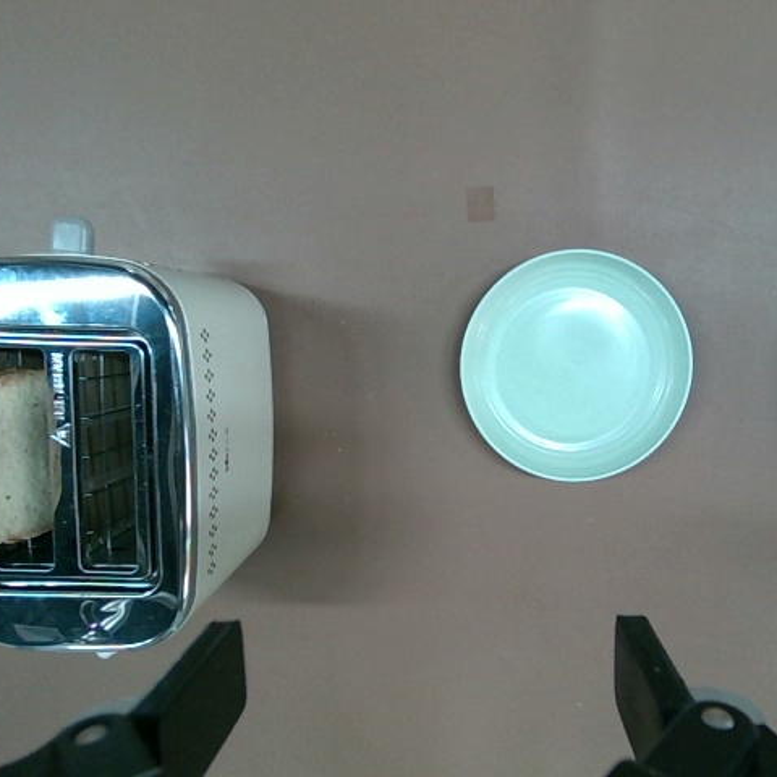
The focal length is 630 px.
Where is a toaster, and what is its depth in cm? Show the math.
Position in the image: (152, 355)
Edges: (110, 258), (110, 653)
Apparent span = 653 - 258 = 395 px
Actual span ≈ 24.7 cm
Depth = focal length * actual span / apparent span = 630 * 24.7 / 395 = 39.4 cm
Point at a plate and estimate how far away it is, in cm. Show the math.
Position in the image: (577, 363)
Edges: (460, 365), (692, 365)
Apparent span = 692 - 460 = 232 px
Actual span ≈ 20.1 cm
Depth = focal length * actual span / apparent span = 630 * 20.1 / 232 = 54.6 cm
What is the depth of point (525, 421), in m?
0.558
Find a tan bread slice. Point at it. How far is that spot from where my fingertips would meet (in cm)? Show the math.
Where the fingertips would meet: pixel (433, 632), depth ≈ 16.4 cm
Tan bread slice: pixel (5, 457), depth ≈ 37.0 cm
Forward = object depth - fingertip depth = 37.0 - 16.4 = 20.6 cm
Right of the fingertips ≈ -26.8 cm
Down from the fingertips ≈ -2.5 cm
Total distance = sqrt(forward^2 + right^2 + down^2) = sqrt(20.6^2 + (-26.8)^2 + (-2.5)^2) = 33.9 cm
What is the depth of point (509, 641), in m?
0.589
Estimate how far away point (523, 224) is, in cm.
54.6
